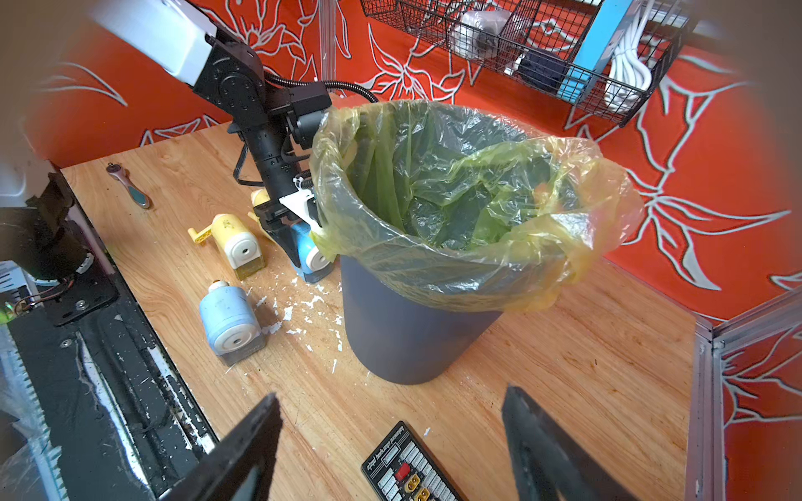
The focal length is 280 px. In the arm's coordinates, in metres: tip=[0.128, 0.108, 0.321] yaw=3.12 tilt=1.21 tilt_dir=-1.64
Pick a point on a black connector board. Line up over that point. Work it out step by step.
Black connector board: at (402, 472)
Spot straight below the gripper: (355, 487)
Error right in the image ~ 0.052 m
Error up in the image ~ 0.012 m
Image right, in the arm's axes = (cos(yaw), sin(yaw)) = (cos(3.12), sin(3.12)) = (-1.000, 0.022)
Image up, in the arm's axes = (-sin(yaw), cos(yaw)) = (-0.022, -1.000)
Move = error right * image right + error up * image up = 0.052 * (-1.000, 0.022) + 0.012 * (-0.022, -1.000) = (-0.052, -0.011) m
New position = tip + move = (0.128, 0.108) + (-0.052, -0.011) = (0.076, 0.097) m
Distance to move = sqrt((-0.052)**2 + (-0.011)**2) = 0.053 m
Lined up before moving (within 0.02 m)? 0.053 >= 0.02, so no
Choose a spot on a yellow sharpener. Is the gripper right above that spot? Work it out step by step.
Yellow sharpener: at (238, 244)
Spot straight below the gripper: (355, 487)
Error right in the image ~ -0.200 m
Error up in the image ~ 0.252 m
Image right, in the arm's axes = (cos(yaw), sin(yaw)) = (cos(3.12), sin(3.12)) = (-1.000, 0.022)
Image up, in the arm's axes = (-sin(yaw), cos(yaw)) = (-0.022, -1.000)
Move = error right * image right + error up * image up = -0.200 * (-1.000, 0.022) + 0.252 * (-0.022, -1.000) = (0.194, -0.256) m
New position = tip + move = (0.128, 0.108) + (0.194, -0.256) = (0.322, -0.148) m
Distance to move = sqrt(0.194**2 + (-0.256)**2) = 0.321 m
Lined up (within 0.02 m)? 0.321 >= 0.02, so no
